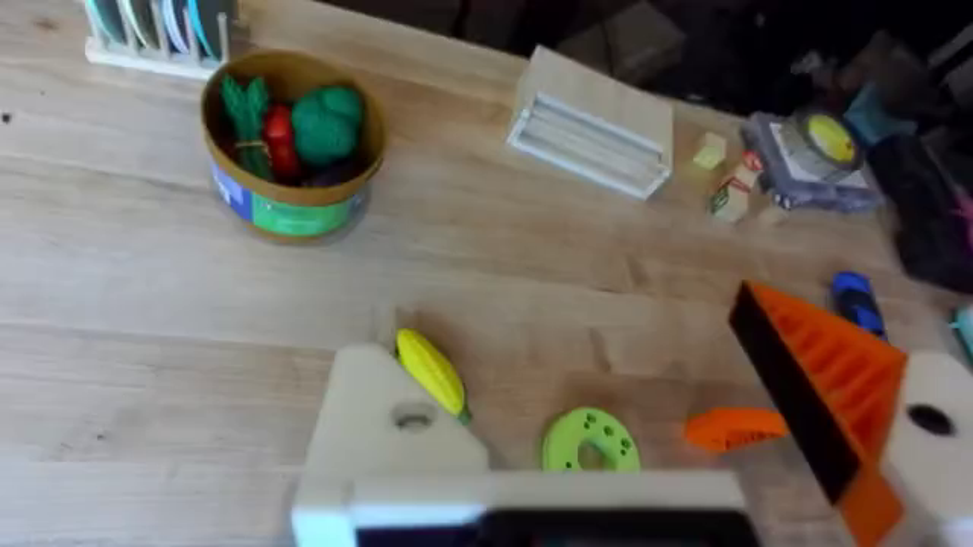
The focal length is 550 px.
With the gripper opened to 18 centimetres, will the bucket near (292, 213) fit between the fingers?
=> Yes.
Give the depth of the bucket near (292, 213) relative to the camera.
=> Roughly 42.8 centimetres from the viewpoint.
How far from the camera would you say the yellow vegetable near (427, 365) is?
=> Its depth is about 44.9 centimetres.
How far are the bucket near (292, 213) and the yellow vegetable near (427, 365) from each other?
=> Somewhere around 16.0 centimetres.
